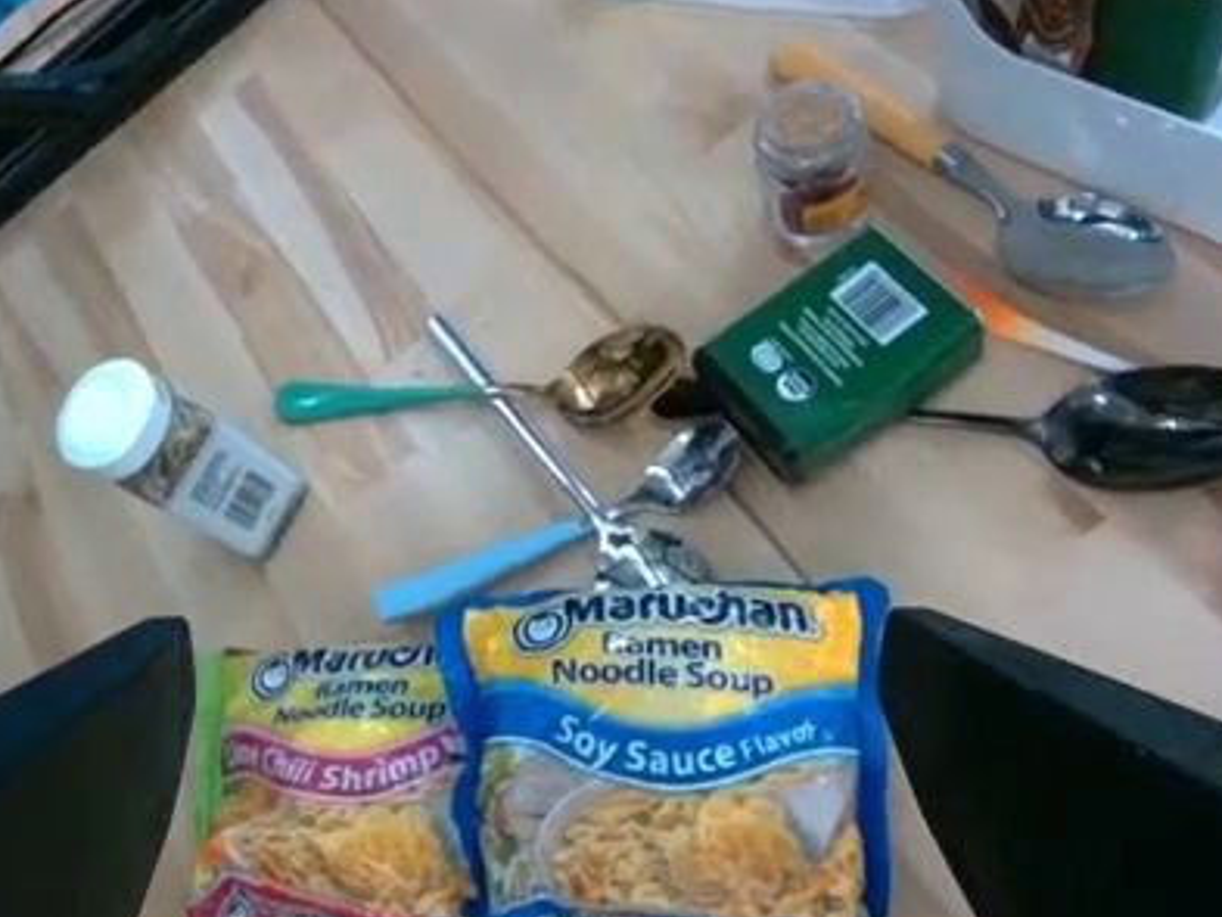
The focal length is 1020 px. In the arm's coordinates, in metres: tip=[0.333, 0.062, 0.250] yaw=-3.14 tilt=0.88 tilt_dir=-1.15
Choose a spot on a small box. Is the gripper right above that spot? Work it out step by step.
Small box: pixel (847, 340)
Spot straight below the gripper: (846, 845)
Gap right in the picture ≈ 0.024 m
Gap up in the picture ≈ 0.166 m
Picture right, in the arm's axes = (cos(yaw), sin(yaw)) = (cos(-3.14), sin(-3.14)) = (-1.000, -0.002)
Picture up, in the arm's axes = (-sin(yaw), cos(yaw)) = (0.002, -1.000)
Move = gap right × picture right + gap up × picture up = 0.024 × (-1.000, -0.002) + 0.166 × (0.002, -1.000) = (-0.024, -0.166) m
New position = tip + move = (0.333, 0.062) + (-0.024, -0.166) = (0.309, -0.104) m
Length of the move = √((-0.024)² + (-0.166)²) = 0.168 m
Lined up (within 0.02 m)? 0.168 ≥ 0.02, so no
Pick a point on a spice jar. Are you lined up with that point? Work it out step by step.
Spice jar: pixel (175, 455)
Spot straight below the gripper: (846, 845)
Gap right in the picture ≈ -0.214 m
Gap up in the picture ≈ 0.142 m
Picture right, in the arm's axes = (cos(yaw), sin(yaw)) = (cos(-3.14), sin(-3.14)) = (-1.000, -0.002)
Picture up, in the arm's axes = (-sin(yaw), cos(yaw)) = (0.002, -1.000)
Move = gap right × picture right + gap up × picture up = -0.214 × (-1.000, -0.002) + 0.142 × (0.002, -1.000) = (0.214, -0.142) m
New position = tip + move = (0.333, 0.062) + (0.214, -0.142) = (0.547, -0.080) m
Length of the move = √(0.214² + (-0.142)²) = 0.257 m
Lined up (within 0.02 m)? 0.257 ≥ 0.02, so no
